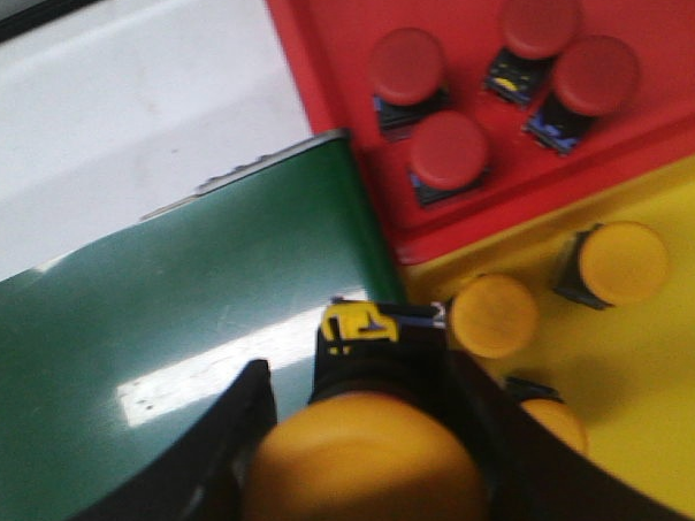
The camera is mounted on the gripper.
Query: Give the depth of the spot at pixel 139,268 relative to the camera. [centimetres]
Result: around 28.0 cm
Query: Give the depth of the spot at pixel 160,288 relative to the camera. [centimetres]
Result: around 27.8 cm
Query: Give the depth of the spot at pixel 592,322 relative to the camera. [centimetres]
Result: around 31.6 cm
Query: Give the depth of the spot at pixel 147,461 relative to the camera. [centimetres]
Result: around 27.4 cm
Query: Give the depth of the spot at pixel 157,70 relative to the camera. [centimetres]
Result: around 36.4 cm
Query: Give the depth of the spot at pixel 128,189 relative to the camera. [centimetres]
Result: around 35.8 cm
